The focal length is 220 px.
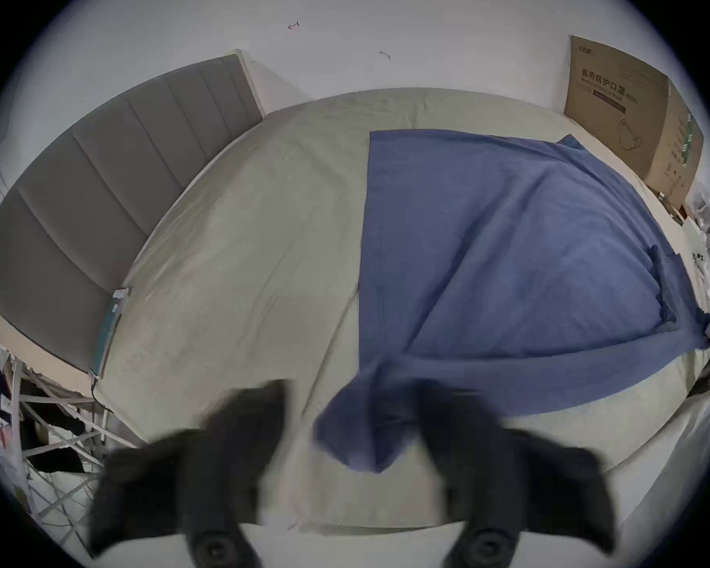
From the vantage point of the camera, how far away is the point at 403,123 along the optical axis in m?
0.40

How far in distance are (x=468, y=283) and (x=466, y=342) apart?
0.163 ft

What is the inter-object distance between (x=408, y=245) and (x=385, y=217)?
0.05 metres

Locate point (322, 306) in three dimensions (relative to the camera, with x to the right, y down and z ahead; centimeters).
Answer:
(-2.7, 1.9, 18.4)

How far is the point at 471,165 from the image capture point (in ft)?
0.89

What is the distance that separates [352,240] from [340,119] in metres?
0.47

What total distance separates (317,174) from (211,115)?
1.890ft

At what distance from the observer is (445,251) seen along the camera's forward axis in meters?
0.20

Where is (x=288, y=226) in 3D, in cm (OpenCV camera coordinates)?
(-7.9, -6.9, 25.2)

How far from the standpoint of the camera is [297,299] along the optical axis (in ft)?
0.63

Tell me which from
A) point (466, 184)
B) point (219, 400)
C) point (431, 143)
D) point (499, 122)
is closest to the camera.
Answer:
point (219, 400)

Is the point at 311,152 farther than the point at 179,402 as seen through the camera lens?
Yes

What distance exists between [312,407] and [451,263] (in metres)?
0.16

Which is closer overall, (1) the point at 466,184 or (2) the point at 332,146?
(1) the point at 466,184

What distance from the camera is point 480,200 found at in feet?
0.74

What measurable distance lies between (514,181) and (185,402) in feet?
1.51

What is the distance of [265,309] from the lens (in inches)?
7.57

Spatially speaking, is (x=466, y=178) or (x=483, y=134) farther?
(x=483, y=134)

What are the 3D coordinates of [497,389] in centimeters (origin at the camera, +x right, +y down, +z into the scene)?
(9.6, 6.9, 11.9)

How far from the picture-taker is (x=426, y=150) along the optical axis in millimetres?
310

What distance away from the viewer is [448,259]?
190mm

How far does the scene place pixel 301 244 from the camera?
0.752 ft

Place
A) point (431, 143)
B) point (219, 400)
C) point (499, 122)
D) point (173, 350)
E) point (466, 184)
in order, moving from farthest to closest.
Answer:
1. point (499, 122)
2. point (431, 143)
3. point (466, 184)
4. point (173, 350)
5. point (219, 400)
